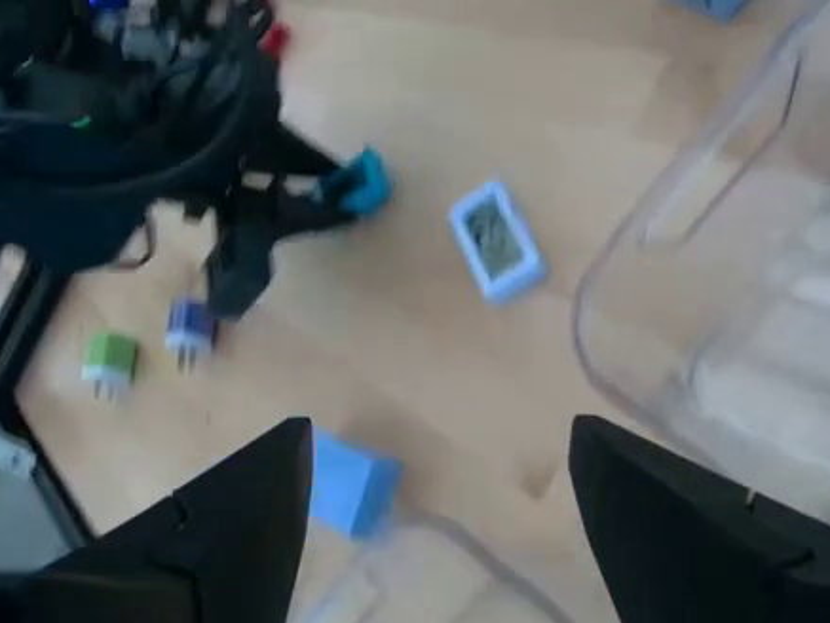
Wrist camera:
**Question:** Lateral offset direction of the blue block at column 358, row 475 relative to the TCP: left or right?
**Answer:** left

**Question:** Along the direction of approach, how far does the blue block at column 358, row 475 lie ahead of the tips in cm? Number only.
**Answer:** 19

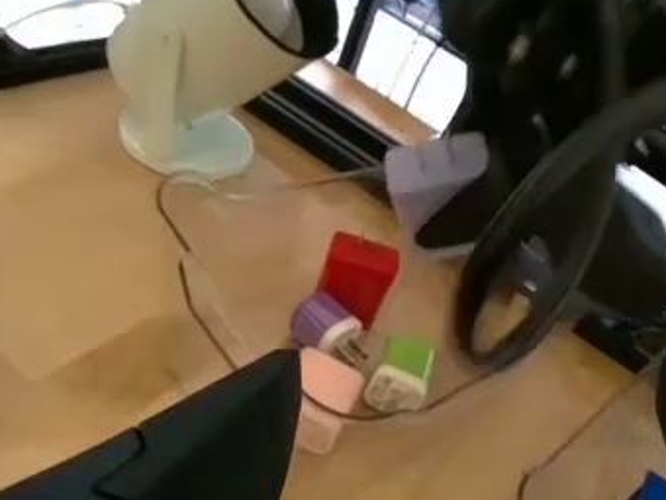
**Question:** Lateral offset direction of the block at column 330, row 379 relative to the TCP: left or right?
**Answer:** left

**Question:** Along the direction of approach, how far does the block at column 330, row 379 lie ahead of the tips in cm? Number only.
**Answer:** 22

